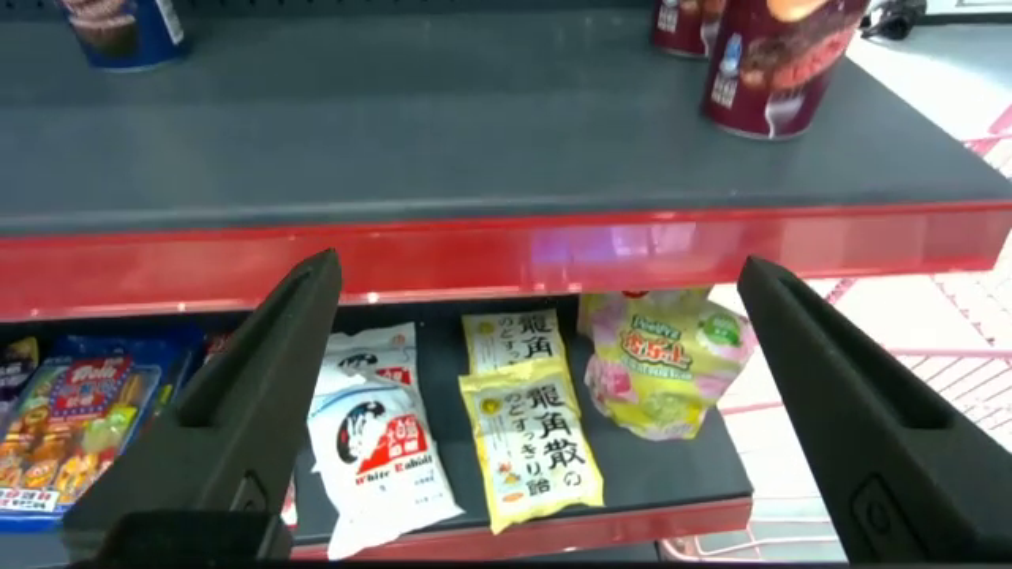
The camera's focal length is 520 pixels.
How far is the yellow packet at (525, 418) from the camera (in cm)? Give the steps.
Actual span ≈ 18.2 cm
Opposite edges: (513, 366), (549, 515)
Apparent span = √((549 − 513)² + (515 − 366)²) = 153 px
Depth = focal length × actual span / apparent span = 520 × 18.2 / 153 = 61.9 cm
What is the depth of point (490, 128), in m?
0.304
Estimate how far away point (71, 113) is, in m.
0.321
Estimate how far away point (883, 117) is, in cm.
32.3
